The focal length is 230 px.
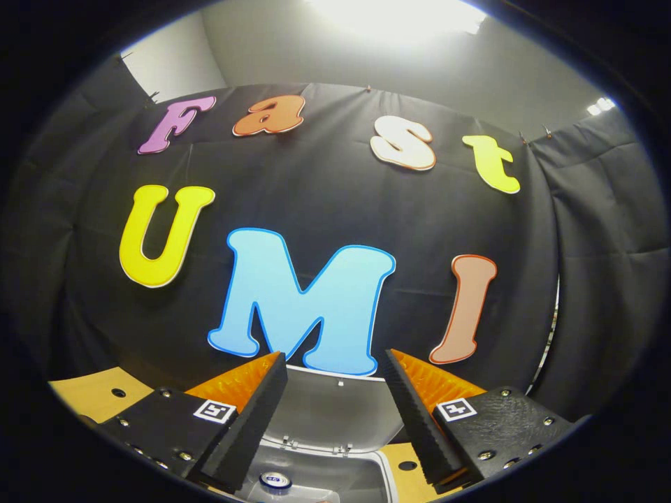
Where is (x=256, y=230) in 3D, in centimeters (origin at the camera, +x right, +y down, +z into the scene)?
(-15.8, -4.9, 42.0)

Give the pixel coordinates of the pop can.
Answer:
[275,480]

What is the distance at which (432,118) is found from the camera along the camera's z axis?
1.775 ft

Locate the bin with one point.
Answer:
(333, 479)

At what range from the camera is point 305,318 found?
1.242ft

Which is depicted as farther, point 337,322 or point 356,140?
point 356,140

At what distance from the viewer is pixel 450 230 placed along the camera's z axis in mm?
445

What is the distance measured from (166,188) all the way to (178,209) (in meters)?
0.111

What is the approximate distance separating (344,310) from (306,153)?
0.408 metres

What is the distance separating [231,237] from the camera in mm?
415

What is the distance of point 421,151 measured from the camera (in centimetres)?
50.1

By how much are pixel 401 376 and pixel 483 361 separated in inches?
20.59

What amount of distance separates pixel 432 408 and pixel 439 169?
57.2 cm

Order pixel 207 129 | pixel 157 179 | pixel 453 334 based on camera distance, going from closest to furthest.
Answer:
pixel 453 334
pixel 157 179
pixel 207 129

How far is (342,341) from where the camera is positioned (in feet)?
1.221

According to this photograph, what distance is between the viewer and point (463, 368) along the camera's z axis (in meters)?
0.408

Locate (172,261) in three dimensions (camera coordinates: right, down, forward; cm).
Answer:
(-35.9, 2.2, 39.4)

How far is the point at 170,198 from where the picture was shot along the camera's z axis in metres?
0.437

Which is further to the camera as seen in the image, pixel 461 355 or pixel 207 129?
pixel 207 129
